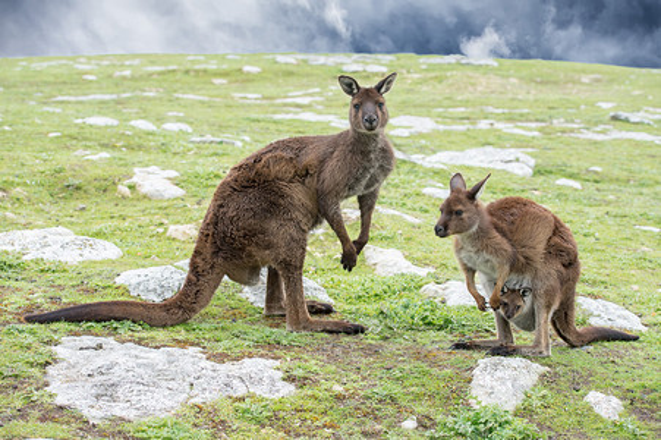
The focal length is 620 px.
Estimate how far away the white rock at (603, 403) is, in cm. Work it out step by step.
Endpoints: (587, 393), (620, 414)
Real size: about 28.1 cm
Size in the image = sqrt((620 - 587)^2 + (414 - 393)^2) = 39 px
Depth = focal length * real size / size in the image = 620 * 28.1 / 39 = 446.7 cm
